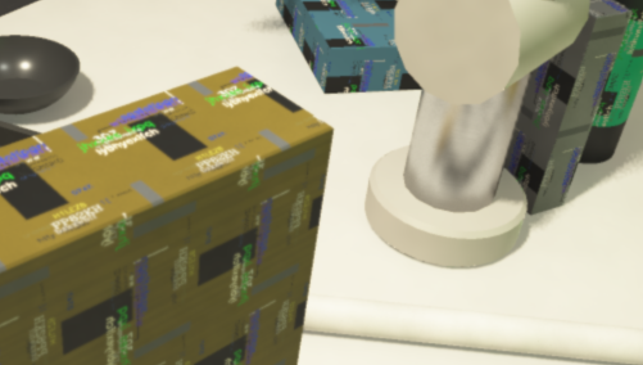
<question>Depth of the box at pixel (344, 25) from the viewer?</question>
<answer>90.2 centimetres</answer>
<question>For the log: distance between the bowl at pixel (13, 72) and the box at pixel (344, 25)?</question>
<answer>31.6 centimetres</answer>
<question>Work out how far the bowl at pixel (13, 72) is from the camera's viewpoint.</question>
<answer>83.8 centimetres</answer>
